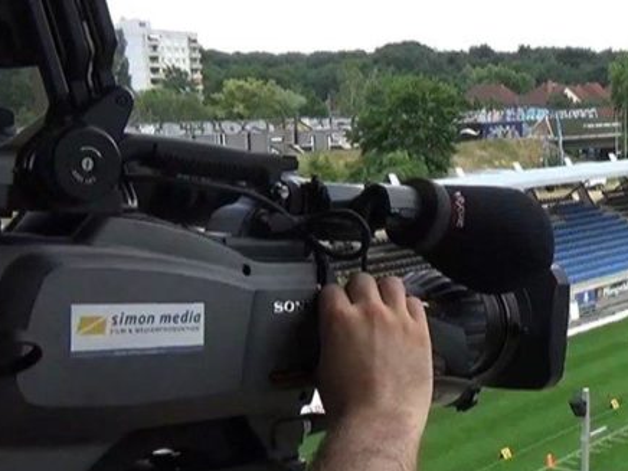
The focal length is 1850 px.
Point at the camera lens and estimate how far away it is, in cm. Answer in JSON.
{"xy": [463, 323], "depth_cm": 178.8}
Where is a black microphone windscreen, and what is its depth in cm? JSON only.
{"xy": [493, 239], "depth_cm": 176.4}
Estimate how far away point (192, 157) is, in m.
1.723
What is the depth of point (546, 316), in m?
1.809
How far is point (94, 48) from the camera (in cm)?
169.3
